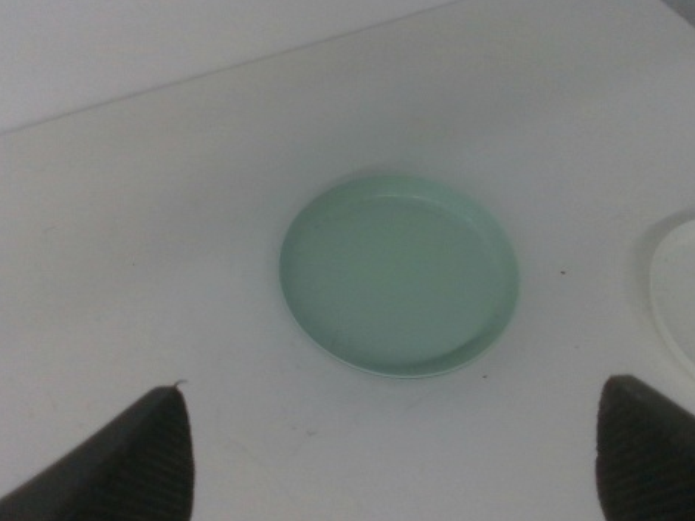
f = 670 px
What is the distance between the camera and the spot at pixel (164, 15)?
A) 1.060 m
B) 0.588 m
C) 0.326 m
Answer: B
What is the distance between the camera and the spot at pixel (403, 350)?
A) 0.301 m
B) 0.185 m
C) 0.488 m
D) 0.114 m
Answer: C
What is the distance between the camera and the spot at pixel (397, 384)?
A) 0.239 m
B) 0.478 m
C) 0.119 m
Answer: B
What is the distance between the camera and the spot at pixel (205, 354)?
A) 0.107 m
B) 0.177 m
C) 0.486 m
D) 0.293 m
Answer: C
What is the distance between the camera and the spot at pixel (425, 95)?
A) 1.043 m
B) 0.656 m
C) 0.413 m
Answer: B
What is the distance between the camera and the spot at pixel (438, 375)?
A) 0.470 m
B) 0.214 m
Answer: A
